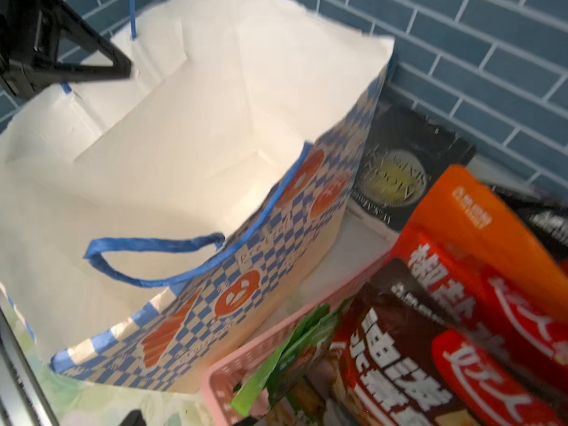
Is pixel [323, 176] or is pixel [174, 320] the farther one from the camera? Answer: pixel [323, 176]
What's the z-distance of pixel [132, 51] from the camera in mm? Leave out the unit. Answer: 258
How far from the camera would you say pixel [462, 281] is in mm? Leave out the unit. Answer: 238
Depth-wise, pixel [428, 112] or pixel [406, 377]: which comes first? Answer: pixel [406, 377]
